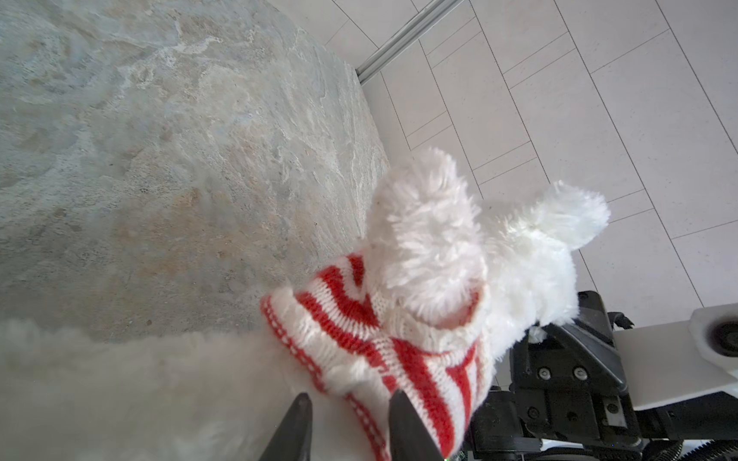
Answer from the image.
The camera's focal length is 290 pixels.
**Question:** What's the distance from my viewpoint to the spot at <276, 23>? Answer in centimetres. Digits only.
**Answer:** 54.3

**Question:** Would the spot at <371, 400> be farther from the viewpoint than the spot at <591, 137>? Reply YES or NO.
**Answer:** NO

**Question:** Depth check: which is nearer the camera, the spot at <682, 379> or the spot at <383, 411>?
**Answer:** spot at <383, 411>

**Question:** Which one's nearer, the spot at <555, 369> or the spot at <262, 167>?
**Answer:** spot at <555, 369>

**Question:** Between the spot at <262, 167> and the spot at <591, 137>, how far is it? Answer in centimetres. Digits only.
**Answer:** 65.7

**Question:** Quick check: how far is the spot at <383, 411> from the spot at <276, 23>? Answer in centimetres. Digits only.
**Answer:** 63.9

